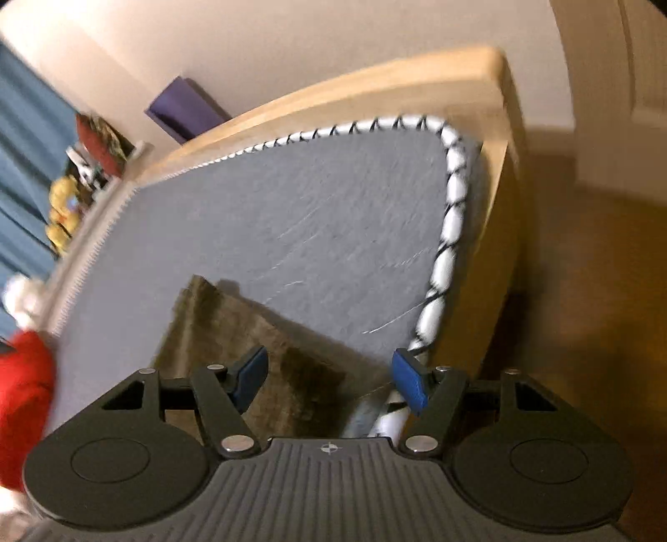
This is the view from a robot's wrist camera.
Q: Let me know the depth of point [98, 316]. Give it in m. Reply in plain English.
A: 0.624 meters.
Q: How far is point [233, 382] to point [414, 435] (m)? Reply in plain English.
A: It's about 0.058 meters.
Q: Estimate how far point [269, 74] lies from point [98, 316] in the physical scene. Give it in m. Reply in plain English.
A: roughly 0.841 meters
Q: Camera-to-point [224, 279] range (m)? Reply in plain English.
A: I'd say 0.322 meters.
